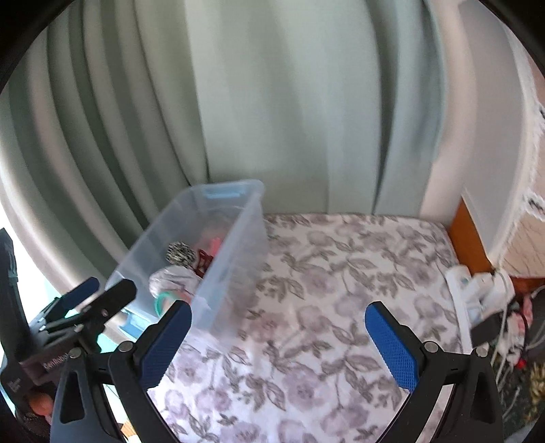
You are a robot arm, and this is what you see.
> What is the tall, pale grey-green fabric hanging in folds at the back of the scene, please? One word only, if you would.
Curtain
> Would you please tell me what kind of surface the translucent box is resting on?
A floral-patterned cloth
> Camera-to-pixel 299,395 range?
~245mm
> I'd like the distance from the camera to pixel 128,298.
~125mm
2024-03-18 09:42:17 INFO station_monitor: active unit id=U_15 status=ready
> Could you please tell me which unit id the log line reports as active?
U_15
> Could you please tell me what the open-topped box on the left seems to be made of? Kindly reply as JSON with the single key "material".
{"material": "plastic"}
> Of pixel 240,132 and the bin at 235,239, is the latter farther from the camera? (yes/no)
no
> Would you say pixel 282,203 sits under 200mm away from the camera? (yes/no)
no
